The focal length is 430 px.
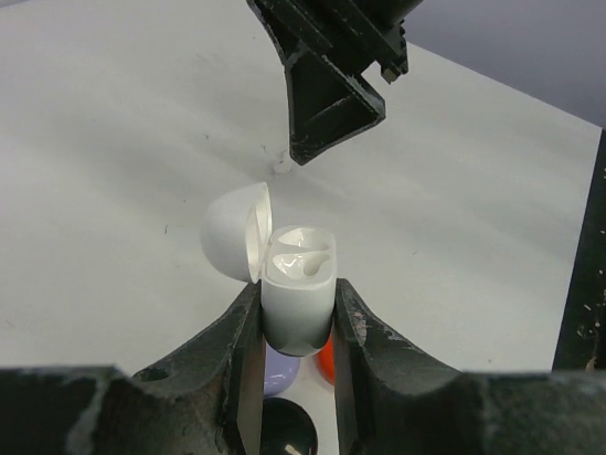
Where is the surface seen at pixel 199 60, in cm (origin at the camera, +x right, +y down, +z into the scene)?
(-12.5, -20.1, 51.8)

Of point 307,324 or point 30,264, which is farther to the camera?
point 30,264

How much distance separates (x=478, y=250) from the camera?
38.8cm

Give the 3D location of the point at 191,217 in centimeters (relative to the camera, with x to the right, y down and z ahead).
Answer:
(-9.2, -0.9, 35.6)

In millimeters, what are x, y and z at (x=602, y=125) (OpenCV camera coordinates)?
(455, -155, 646)

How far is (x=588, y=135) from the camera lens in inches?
22.19

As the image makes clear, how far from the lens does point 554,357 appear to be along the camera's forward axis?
0.331 m

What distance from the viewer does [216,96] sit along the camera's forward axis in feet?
1.559

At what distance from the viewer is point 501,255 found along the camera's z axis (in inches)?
15.29

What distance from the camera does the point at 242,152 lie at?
1.377 feet

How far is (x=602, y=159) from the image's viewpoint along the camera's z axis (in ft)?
1.764

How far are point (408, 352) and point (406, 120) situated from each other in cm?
45.9

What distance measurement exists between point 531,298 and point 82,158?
408 mm

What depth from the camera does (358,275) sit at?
13.60 inches

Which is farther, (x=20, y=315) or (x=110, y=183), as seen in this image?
(x=110, y=183)

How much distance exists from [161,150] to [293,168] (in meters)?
0.124

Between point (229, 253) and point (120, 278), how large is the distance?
22.6cm

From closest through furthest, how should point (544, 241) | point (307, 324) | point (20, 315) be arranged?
point (307, 324)
point (20, 315)
point (544, 241)

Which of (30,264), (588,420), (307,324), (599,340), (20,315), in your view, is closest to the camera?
(588,420)

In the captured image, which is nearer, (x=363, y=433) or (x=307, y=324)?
(x=363, y=433)

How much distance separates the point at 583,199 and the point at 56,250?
515 millimetres

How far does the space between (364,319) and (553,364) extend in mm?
295

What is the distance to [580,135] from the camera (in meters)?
0.559
